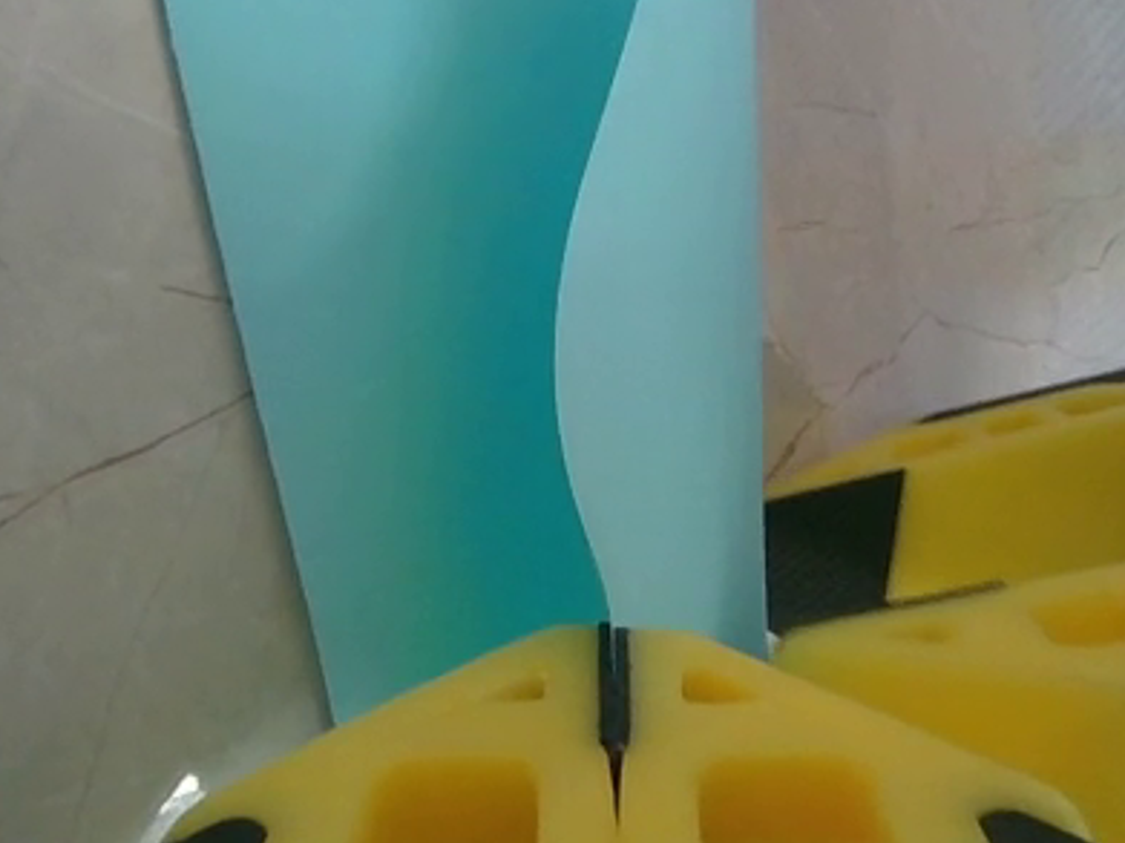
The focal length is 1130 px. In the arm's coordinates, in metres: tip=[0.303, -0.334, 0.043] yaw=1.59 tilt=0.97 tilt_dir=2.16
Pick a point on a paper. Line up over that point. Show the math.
Paper: at (473, 130)
Going straight down, the gripper lands at: (419, 635)
Gap right in the picture ≈ 0.006 m
Gap up in the picture ≈ 0.049 m
Picture right, in the arm's axes = (cos(yaw), sin(yaw)) = (cos(1.59), sin(1.59)) = (-0.019, 1.000)
Picture up, in the arm's axes = (-sin(yaw), cos(yaw)) = (-1.000, -0.019)
Move = gap right × picture right + gap up × picture up = 0.006 × (-0.019, 1.000) + 0.049 × (-1.000, -0.019) = (-0.049, 0.005) m
New position = tip + move = (0.303, -0.334) + (-0.049, 0.005) = (0.254, -0.329) m
Distance to move = √((-0.049)² + 0.005²) = 0.049 m
Lined up before moving (within 0.02 m)? 0.049 ≥ 0.02, so no
